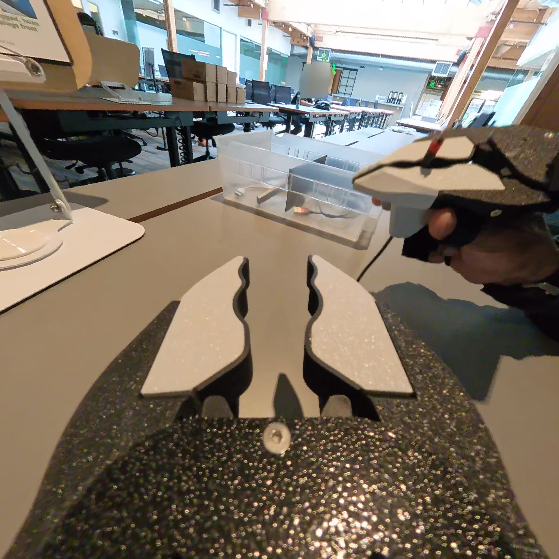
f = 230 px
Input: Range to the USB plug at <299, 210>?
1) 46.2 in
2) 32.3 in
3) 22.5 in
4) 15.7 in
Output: 4
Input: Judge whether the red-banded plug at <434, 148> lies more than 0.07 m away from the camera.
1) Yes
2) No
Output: 1
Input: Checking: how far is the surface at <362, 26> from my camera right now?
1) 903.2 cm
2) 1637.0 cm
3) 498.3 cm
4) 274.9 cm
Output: 3
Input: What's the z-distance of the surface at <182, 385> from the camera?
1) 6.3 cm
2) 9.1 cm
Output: 1
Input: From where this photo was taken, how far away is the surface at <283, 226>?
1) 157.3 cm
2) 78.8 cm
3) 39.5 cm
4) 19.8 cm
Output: 3
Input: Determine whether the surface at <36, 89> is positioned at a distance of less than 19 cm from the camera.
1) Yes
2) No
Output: 2
